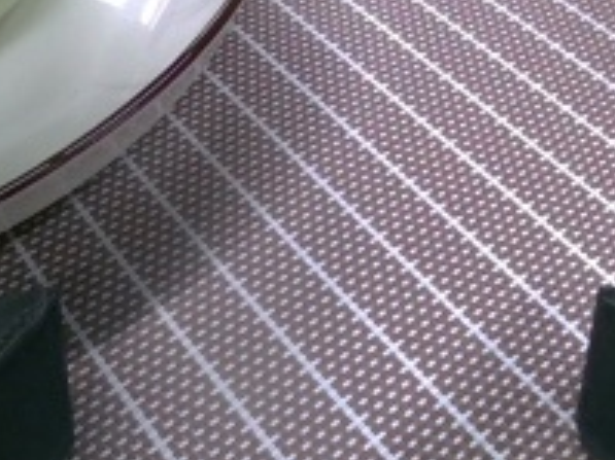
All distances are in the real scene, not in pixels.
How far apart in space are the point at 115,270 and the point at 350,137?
5.2 cm

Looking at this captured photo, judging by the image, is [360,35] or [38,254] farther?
[360,35]

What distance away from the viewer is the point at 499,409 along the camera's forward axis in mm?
105

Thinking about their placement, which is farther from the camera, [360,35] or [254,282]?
[360,35]

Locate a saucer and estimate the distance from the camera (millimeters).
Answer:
[60, 81], 130 millimeters

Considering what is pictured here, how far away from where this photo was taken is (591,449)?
10.1cm

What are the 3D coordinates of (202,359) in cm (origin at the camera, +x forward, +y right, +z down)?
(10.6, -1.7, 2.1)

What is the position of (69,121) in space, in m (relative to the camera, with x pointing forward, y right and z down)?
(0.123, -0.044, -0.020)

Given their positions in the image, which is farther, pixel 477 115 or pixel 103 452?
pixel 477 115

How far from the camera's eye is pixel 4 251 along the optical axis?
115 mm

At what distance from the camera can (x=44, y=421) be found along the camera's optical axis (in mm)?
79

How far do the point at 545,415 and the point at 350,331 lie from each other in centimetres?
3.3

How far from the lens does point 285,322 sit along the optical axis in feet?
0.363

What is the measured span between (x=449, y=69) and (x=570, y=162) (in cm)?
3.2

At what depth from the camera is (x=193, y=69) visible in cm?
9.8

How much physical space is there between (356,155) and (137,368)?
58mm

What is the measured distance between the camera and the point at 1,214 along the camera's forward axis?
8.7 centimetres

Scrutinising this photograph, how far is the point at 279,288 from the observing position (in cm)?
11.4
